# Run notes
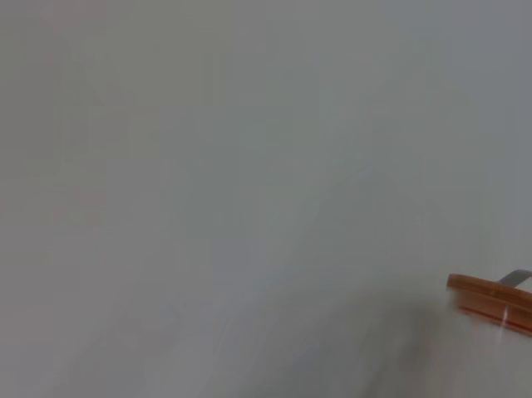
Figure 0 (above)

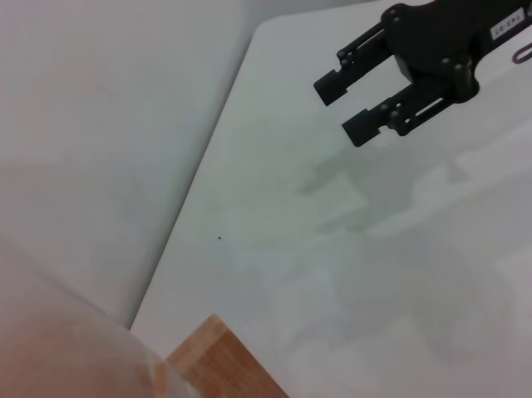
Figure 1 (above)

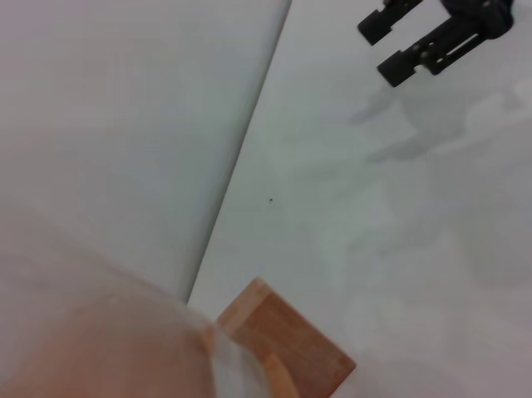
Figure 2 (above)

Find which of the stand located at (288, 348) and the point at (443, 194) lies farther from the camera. point at (443, 194)
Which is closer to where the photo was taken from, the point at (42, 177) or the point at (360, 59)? point at (42, 177)
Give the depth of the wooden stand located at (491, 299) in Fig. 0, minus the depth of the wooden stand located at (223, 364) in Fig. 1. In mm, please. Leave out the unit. 198
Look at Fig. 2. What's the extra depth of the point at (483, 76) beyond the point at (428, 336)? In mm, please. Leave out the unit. 80
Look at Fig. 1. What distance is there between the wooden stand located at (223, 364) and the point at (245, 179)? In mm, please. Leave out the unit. 245
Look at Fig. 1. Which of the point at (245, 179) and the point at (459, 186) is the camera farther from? point at (245, 179)
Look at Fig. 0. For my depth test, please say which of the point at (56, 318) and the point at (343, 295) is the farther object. point at (343, 295)
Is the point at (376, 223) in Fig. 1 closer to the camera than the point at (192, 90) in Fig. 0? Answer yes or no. yes
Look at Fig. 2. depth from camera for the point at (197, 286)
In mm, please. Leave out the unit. 430
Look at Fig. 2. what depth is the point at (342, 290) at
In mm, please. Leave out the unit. 359
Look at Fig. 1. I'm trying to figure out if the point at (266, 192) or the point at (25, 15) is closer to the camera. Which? point at (25, 15)
